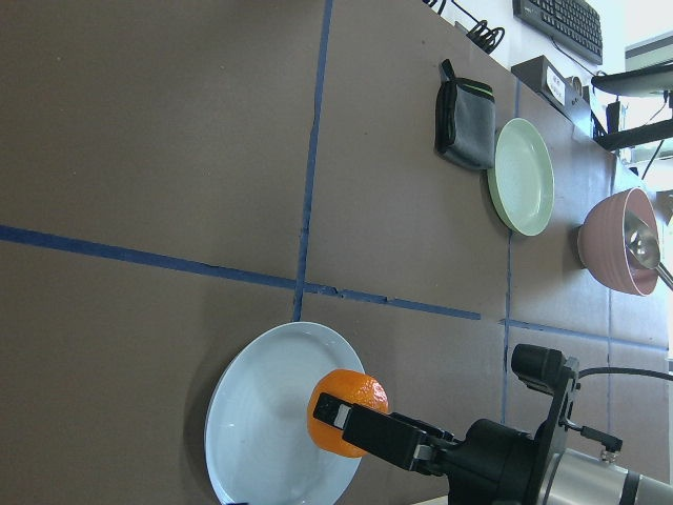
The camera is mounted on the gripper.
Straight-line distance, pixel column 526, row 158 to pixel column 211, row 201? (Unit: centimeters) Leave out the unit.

57.9

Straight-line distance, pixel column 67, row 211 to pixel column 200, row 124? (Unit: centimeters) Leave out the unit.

13.5

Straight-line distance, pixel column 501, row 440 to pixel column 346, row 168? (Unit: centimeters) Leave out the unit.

31.6

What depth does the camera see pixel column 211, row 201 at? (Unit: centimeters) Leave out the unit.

43.4

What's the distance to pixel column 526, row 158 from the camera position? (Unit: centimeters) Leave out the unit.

81.0

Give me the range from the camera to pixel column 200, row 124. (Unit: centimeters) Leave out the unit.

43.1

